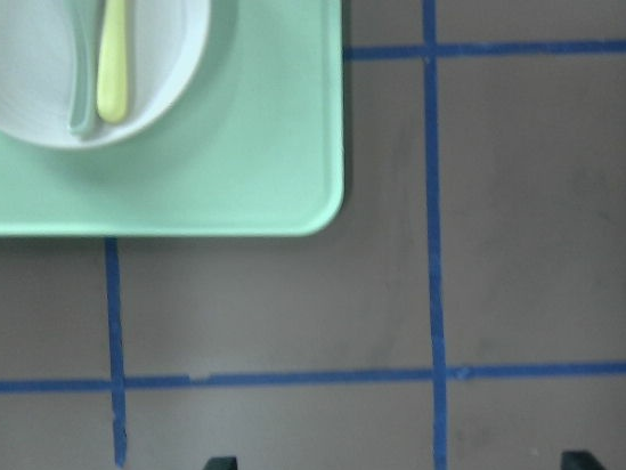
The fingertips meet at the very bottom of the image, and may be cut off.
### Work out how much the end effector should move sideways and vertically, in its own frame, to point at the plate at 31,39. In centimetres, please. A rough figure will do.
25 centimetres to the left, 21 centimetres up

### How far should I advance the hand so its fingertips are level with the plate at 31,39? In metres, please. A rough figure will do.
0.24 metres

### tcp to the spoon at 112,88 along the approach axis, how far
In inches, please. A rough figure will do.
9 inches

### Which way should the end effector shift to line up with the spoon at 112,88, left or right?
Left

